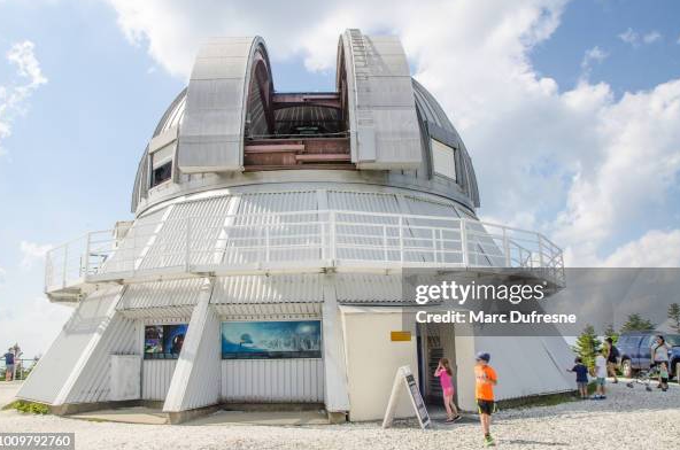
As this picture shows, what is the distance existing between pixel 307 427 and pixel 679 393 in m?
11.0

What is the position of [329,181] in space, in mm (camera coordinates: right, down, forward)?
(-306, -1210, 16450)

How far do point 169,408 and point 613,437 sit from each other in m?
8.18

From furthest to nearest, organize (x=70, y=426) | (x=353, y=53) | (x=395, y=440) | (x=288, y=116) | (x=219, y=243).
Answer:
1. (x=288, y=116)
2. (x=353, y=53)
3. (x=219, y=243)
4. (x=70, y=426)
5. (x=395, y=440)

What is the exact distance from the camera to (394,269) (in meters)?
12.9

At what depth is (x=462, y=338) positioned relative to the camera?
12.8 metres

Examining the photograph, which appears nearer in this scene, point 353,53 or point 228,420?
point 228,420

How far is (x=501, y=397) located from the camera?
43.6 ft

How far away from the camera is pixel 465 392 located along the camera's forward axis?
1262 cm

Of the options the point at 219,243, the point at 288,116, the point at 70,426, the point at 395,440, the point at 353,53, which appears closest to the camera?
the point at 395,440

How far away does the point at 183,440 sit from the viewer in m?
9.78

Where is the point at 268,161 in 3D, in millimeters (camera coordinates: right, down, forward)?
(-2010, -1787, 16414)

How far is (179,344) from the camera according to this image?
47.6 ft

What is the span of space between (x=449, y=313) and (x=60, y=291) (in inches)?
437

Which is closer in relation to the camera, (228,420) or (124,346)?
(228,420)

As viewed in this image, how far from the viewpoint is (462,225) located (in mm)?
13263

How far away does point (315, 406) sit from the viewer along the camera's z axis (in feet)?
42.9

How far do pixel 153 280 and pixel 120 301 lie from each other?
1.24 metres

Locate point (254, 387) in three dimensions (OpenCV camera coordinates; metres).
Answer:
(-1.95, 3.71, 13.39)

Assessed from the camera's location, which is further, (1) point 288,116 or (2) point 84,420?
(1) point 288,116

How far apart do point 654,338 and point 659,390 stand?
4.88 metres

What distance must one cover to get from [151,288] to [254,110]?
7681mm

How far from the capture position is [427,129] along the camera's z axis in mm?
18484
